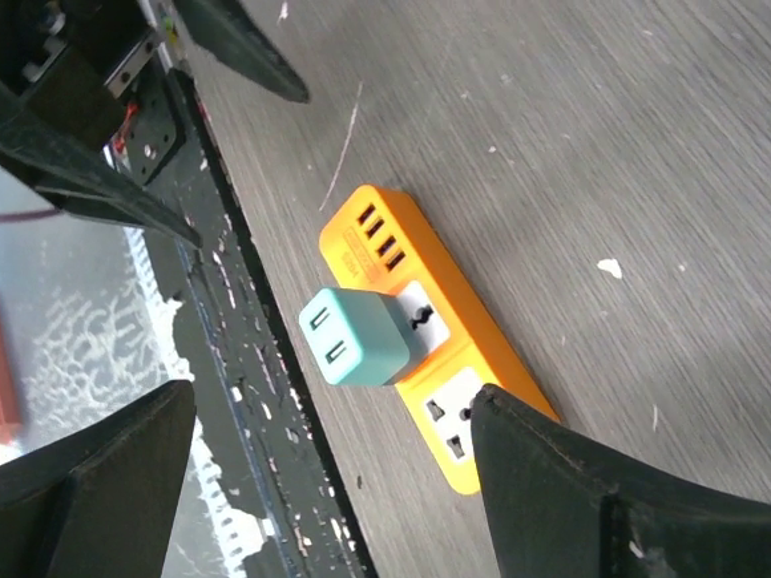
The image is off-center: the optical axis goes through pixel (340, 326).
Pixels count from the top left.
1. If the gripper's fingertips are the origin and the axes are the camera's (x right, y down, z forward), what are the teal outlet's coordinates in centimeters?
(0.9, -2.1, 9.8)
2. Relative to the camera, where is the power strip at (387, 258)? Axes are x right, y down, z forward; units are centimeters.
(2.4, -3.4, 28.6)
